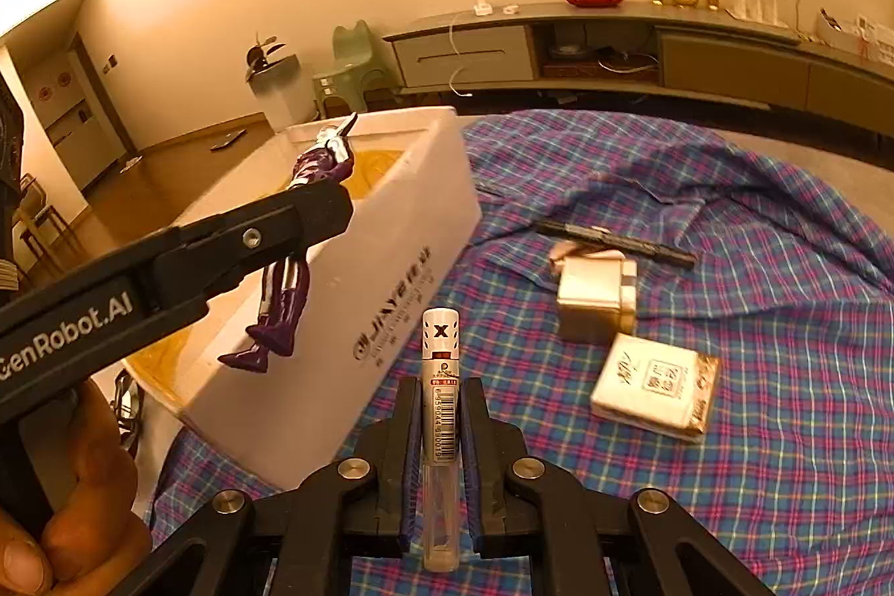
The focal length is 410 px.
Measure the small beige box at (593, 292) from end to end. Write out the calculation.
True size ≈ 6.4 cm
Edges: (592, 344), (595, 250)
Size in pixels = sqrt((595 - 592)^2 + (344 - 250)^2) = 94 px
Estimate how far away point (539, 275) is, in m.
0.328
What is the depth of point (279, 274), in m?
0.117
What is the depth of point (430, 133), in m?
0.300
